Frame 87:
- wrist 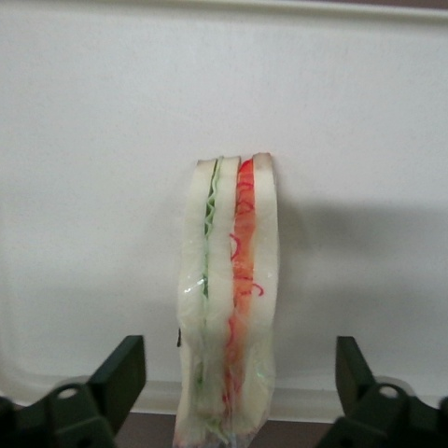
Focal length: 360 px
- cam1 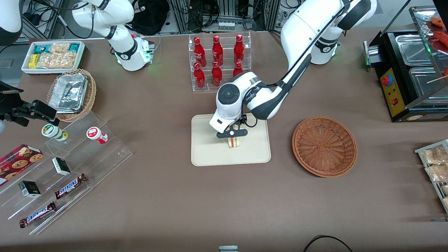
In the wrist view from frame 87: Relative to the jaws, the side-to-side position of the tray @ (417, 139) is ten centimetres right.
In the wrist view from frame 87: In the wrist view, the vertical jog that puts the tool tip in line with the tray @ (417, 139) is ten centimetres up.
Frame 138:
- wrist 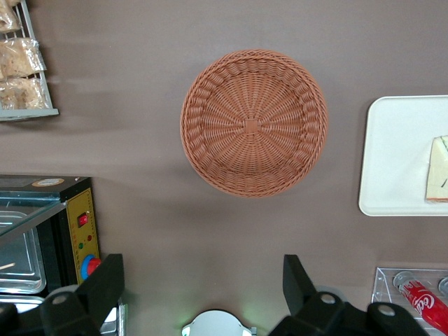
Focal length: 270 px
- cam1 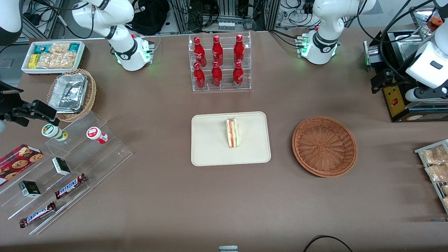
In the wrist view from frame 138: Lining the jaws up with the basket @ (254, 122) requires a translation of eight centimetres right and nine centimetres up.
